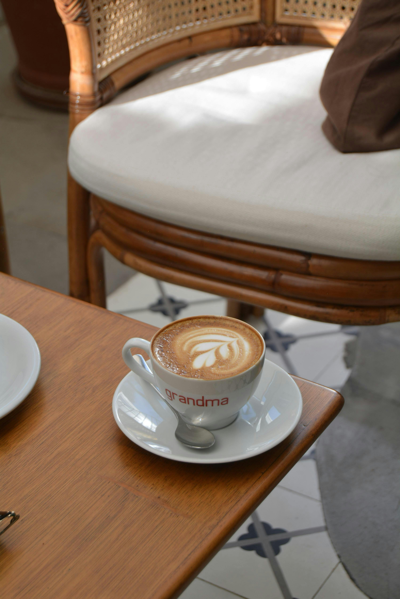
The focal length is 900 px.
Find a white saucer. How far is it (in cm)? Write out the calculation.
Location: (229, 439)
Endpoints: (118, 423), (300, 416)
Size in the image = sqrt((300 - 118)^2 + (423 - 416)^2) = 182 px
Real size: about 15.1 cm
Distance from the camera = focal length * real size / size in the image = 900 * 15.1 / 182 = 74.7 cm
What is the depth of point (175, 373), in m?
0.72
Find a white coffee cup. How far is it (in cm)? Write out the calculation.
Location: (198, 392)
Endpoints: (125, 362), (246, 402)
Size in the image = sqrt((246 - 125)^2 + (402 - 362)^2) = 127 px
Real size: about 10.3 cm
Distance from the camera = focal length * real size / size in the image = 900 * 10.3 / 127 = 73.0 cm
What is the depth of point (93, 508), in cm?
69.1
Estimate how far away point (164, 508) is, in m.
0.69
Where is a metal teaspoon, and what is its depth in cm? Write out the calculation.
Location: (183, 427)
Endpoints: (134, 356), (204, 448)
Size in the image = sqrt((204 - 134)^2 + (448 - 356)^2) = 116 px
Real size: about 9.4 cm
Distance from the camera = focal length * real size / size in the image = 900 * 9.4 / 116 = 72.9 cm
